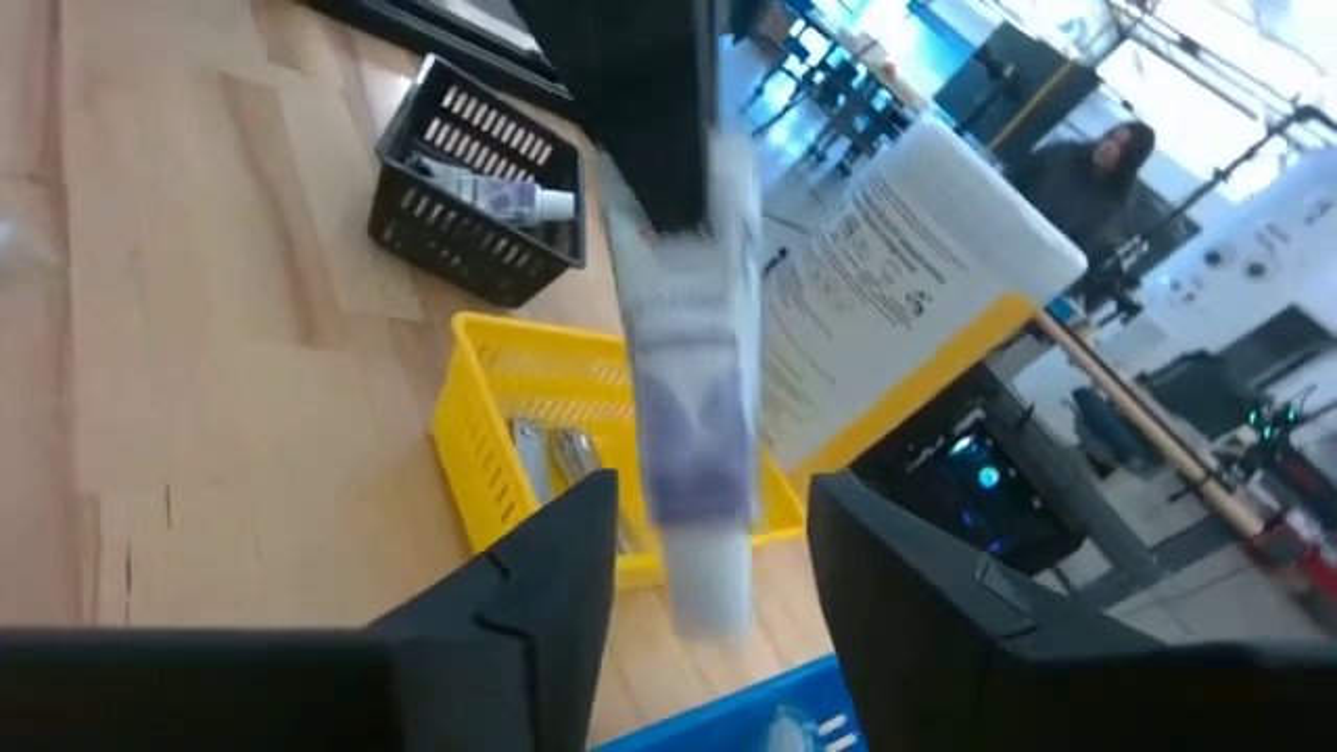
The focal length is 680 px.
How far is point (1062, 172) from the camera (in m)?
2.952
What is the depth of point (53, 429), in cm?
19.8
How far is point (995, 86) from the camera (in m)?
3.098
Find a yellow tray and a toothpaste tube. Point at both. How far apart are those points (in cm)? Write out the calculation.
Yellow tray: pixel (535, 372), depth ≈ 30.1 cm
Toothpaste tube: pixel (690, 274), depth ≈ 13.5 cm
Gap in the image plane ≈ 6.4 cm
Depth gap = 30.1 - 13.5 = 16.6 cm
Straight-line distance = √(gap in the image plane² + depth gap²) = √(6.4² + 16.6²) = 17.8 cm
